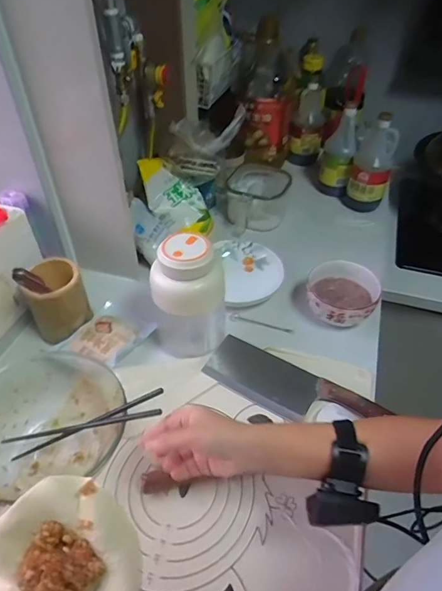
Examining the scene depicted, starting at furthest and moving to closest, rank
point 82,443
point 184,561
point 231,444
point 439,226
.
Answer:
point 439,226
point 82,443
point 184,561
point 231,444

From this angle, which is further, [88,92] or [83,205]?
[83,205]

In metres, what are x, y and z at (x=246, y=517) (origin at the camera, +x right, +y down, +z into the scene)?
(0.032, 0.279, 0.526)

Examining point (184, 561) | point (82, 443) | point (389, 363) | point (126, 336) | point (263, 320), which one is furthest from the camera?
point (389, 363)

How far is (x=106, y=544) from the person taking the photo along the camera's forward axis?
0.355 m

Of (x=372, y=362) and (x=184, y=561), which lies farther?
(x=372, y=362)

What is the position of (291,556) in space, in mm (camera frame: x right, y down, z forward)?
(84, 312, 497)

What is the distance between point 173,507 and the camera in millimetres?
536

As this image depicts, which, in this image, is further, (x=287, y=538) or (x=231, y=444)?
(x=287, y=538)

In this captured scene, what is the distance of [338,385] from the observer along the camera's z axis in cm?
64.7

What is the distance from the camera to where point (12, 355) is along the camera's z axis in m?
0.710

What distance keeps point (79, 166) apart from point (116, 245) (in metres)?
0.160

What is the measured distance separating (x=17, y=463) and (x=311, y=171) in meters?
1.010

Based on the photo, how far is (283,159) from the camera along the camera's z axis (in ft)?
3.946

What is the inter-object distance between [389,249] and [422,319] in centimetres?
18.2

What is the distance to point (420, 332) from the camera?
0.991 m

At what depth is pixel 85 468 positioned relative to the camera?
57.5cm

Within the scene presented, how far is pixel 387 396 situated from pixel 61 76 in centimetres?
93.1

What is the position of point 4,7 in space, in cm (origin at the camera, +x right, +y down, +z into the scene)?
(-28.0, -37.3, 56.2)

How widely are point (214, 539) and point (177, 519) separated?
0.170 ft

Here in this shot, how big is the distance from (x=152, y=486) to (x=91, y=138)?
1.701ft

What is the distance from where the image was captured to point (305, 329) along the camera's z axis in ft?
2.472

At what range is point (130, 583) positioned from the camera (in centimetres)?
34.3
